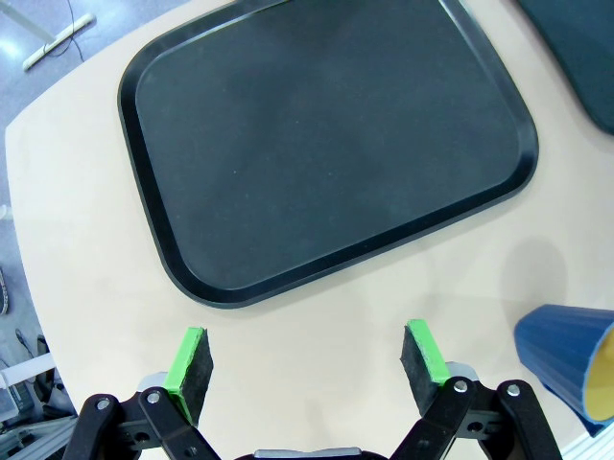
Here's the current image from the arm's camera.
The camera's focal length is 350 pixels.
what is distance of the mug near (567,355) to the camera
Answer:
7.0 inches
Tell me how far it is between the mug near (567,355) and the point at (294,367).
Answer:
8.4 inches
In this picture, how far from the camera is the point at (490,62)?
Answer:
10.5 inches
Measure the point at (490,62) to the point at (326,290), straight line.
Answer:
10.3 inches
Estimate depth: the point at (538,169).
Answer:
10.6 inches
